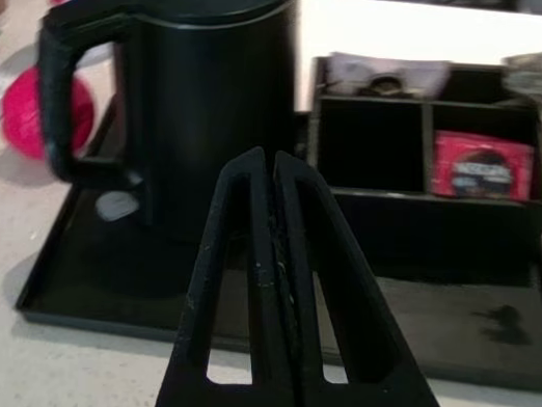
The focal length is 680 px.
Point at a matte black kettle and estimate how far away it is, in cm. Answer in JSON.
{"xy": [194, 7], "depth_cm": 38.0}
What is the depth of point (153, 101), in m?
0.43
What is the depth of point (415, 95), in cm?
49.5
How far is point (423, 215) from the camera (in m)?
0.45
